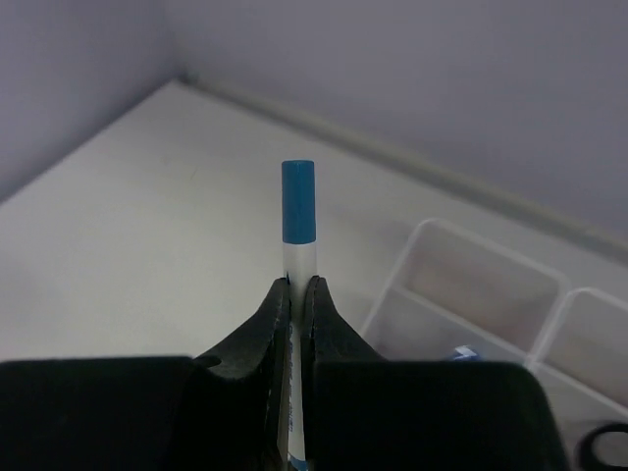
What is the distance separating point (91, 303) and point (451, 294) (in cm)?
34.9

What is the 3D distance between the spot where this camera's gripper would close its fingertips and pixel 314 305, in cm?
3.6

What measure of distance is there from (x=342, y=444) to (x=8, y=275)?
0.520 meters

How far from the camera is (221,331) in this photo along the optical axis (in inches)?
14.51

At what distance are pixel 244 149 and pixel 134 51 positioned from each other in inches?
8.82

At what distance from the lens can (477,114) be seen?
411 millimetres

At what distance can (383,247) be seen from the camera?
416 millimetres

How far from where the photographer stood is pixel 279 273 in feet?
1.327

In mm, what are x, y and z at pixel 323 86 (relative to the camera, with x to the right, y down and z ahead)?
(10, -202, 516)

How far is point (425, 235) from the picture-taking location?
266mm

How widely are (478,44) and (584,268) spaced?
24.6 cm

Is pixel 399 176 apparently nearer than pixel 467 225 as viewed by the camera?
No

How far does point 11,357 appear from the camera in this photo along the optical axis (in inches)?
14.30

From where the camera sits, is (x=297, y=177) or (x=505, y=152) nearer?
(x=297, y=177)

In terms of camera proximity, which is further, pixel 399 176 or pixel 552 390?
pixel 399 176

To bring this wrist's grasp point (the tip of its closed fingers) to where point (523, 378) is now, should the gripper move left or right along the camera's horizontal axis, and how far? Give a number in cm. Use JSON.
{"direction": "right", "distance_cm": 2.3}

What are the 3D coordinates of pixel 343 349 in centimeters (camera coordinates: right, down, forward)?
(0.6, 2.4, 8.2)

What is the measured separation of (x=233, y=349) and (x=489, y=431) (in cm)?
6.2

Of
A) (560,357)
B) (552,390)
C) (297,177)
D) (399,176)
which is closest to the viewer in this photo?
(297,177)

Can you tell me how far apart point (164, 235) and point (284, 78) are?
27.9 cm

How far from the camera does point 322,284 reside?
138mm

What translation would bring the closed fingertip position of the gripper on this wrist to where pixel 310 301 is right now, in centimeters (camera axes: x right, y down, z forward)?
(0.4, 0.0, -3.1)

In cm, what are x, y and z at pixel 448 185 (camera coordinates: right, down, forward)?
(16.8, -6.6, 48.9)

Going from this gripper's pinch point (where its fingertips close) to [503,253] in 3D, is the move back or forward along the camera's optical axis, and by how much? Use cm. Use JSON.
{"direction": "forward", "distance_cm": 9.9}

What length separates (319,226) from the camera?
0.438m

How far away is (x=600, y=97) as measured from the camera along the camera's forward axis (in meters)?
0.332

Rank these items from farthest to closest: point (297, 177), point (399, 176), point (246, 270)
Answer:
point (399, 176) → point (246, 270) → point (297, 177)
